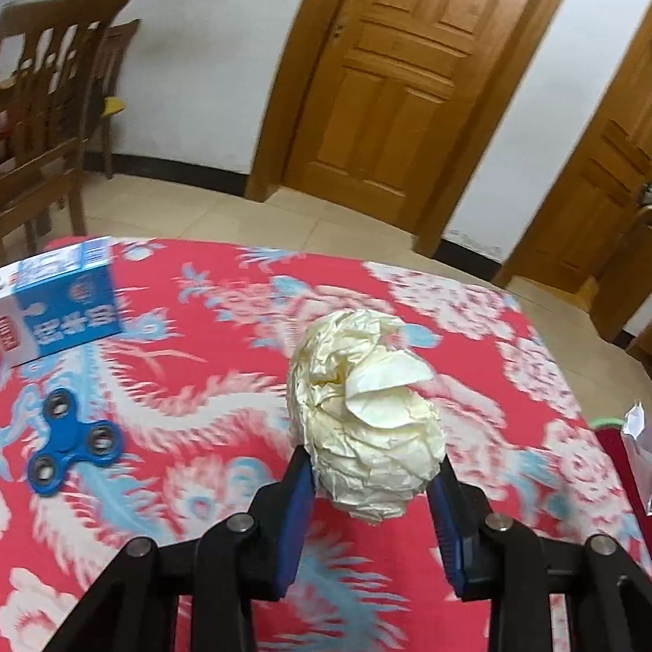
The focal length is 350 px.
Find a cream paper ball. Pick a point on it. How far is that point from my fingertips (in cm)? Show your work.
Where the fingertips would meet: at (373, 457), depth ≈ 13.1 cm
Cream paper ball: at (365, 410), depth ≈ 10.5 cm
Ahead = object depth − fingertip depth = 10.5 − 13.1 = -2.6 cm
Right of the fingertips ≈ -0.3 cm
Down from the fingertips ≈ -2.1 cm
Distance = √(ahead² + right² + down²) = √((-2.6)² + (-0.3)² + (-2.1)²) = 3.4 cm
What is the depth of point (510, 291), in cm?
181.0
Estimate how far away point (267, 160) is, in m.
1.463
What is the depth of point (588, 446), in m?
0.310
